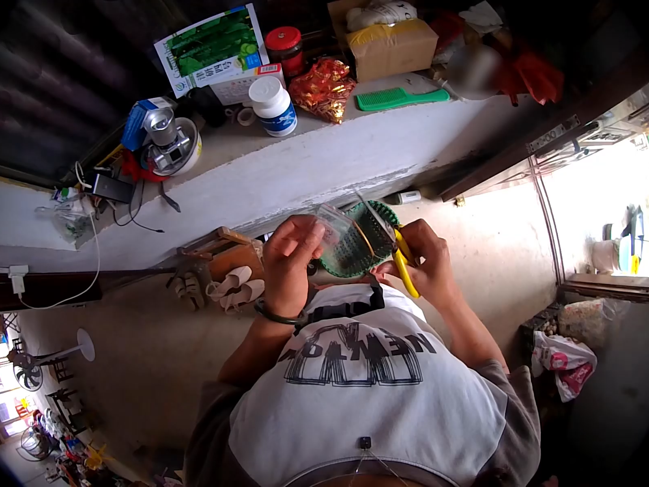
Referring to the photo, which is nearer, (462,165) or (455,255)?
(462,165)

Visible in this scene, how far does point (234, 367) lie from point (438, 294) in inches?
12.31

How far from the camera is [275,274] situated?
0.936 ft

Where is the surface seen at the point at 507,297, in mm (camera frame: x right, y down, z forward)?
(1347, 401, 1440)

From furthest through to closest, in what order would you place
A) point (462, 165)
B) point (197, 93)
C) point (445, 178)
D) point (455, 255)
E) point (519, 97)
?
point (455, 255) > point (445, 178) > point (462, 165) > point (519, 97) > point (197, 93)

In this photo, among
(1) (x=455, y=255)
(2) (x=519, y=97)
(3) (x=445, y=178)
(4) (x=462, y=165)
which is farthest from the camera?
(1) (x=455, y=255)

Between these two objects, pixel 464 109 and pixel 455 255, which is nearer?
pixel 464 109

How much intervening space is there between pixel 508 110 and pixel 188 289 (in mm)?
1870

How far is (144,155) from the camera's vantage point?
0.434 m

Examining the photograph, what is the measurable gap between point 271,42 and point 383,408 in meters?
0.546

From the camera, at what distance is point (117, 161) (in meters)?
0.482

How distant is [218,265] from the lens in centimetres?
120.0

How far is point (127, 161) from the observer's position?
1.552 feet

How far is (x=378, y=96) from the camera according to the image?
439mm

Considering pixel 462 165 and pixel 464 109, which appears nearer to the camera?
pixel 464 109

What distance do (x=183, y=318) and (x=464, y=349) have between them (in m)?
1.771

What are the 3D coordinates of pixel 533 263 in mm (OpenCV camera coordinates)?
(1625, 162, 1419)

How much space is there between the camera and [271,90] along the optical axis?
0.332 m

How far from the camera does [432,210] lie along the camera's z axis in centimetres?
138.9

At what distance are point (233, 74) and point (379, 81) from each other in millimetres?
296

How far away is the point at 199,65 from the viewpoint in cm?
32.4

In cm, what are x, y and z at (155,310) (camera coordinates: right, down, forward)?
(-130.8, 52.7, 156.1)

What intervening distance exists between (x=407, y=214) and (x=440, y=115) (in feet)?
3.102
